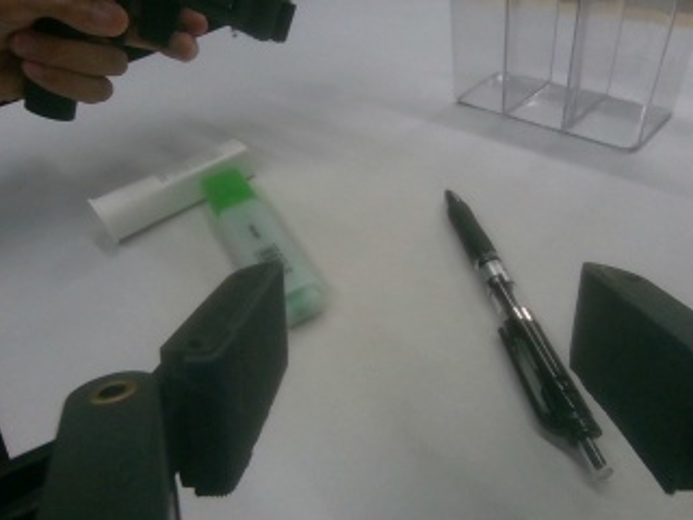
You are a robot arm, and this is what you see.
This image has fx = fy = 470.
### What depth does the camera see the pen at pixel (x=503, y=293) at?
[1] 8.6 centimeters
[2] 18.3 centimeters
2

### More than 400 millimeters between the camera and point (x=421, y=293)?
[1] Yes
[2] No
2

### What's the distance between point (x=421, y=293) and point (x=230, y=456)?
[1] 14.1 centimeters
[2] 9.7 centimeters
1

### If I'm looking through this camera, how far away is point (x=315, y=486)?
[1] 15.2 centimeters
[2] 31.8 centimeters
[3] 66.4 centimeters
1

